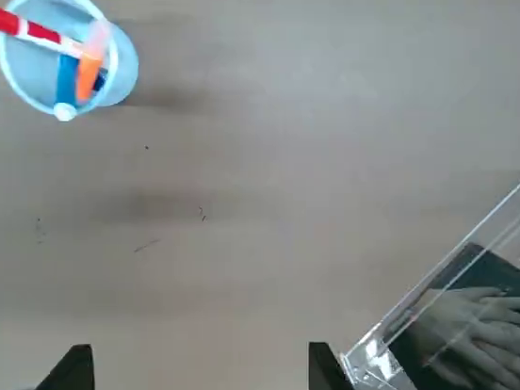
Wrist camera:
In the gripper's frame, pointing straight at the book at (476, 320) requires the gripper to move down.
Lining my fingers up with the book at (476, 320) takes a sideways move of 0.27 m right.
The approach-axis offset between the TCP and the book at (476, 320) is 0.22 m.
